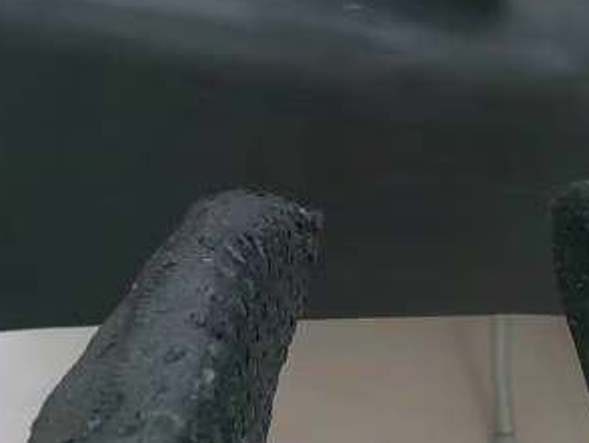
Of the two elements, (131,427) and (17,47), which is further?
(17,47)

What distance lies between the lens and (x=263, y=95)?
22.1cm

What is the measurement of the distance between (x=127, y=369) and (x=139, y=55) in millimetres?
152

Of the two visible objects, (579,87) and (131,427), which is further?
(579,87)

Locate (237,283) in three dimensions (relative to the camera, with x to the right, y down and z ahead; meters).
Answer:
(-0.005, 0.005, 0.075)

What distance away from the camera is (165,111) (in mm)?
219

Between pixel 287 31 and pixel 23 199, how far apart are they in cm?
8.7

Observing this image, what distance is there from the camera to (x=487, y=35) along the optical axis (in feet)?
0.761

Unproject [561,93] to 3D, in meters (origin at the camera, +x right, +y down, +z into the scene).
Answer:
(0.081, -0.039, 0.241)

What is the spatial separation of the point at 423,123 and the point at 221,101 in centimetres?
6.0

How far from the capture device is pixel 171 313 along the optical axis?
70 millimetres

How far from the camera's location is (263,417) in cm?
8.2

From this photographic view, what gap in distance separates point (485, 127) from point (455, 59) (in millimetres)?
27

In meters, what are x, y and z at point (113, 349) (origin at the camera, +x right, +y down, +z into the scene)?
(-0.014, 0.010, 0.067)

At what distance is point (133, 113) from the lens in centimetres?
21.8

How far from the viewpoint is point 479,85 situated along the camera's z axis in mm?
232

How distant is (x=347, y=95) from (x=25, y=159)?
0.288 ft

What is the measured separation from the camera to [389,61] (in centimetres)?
22.1

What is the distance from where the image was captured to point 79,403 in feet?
0.209

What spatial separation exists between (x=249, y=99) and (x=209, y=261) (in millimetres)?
149

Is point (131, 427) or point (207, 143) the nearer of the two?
point (131, 427)
